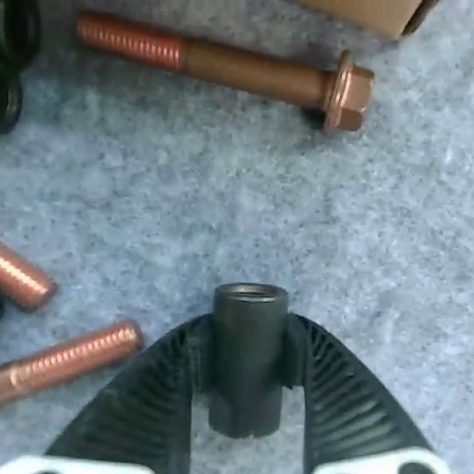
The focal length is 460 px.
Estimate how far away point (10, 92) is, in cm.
12.3
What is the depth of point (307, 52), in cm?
13.2
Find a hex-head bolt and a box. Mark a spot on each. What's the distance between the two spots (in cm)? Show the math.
Hex-head bolt: pixel (340, 93), depth ≈ 12.1 cm
Box: pixel (395, 19), depth ≈ 12.6 cm
Offset across the image ≈ 2.6 cm
Depth offset = 12.6 - 12.1 = 0.5 cm
Straight-line distance = √(offset across the image² + depth offset²) = √(2.6² + 0.5²) = 2.6 cm
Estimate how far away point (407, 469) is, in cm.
7.8
